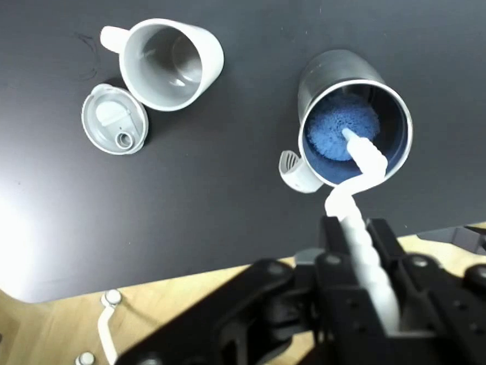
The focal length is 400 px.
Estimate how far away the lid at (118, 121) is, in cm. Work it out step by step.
True size: about 9.0 cm
Edge pixels: (82, 109), (147, 131)
Size in pixels = sqrt((147 - 82)^2 + (131 - 109)^2) = 69 px
Depth = focal length * true size / size in pixels = 400 * 9.0 / 69 = 52.2 cm
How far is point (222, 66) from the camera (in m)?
0.50
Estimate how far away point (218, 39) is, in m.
0.50
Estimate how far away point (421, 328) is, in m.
0.10
